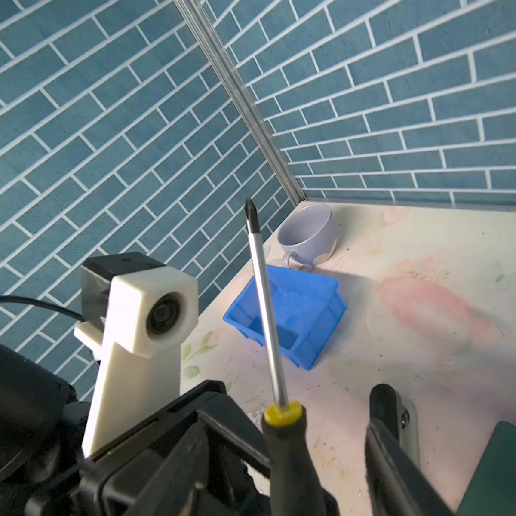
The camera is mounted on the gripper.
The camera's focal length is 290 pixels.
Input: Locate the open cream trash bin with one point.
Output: not found
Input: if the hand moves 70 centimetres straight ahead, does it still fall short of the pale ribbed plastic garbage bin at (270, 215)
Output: pale ribbed plastic garbage bin not found
Input: What's the straight-line gap from fingertip to the bin, in centimeters? Round it.
Output: 38 centimetres
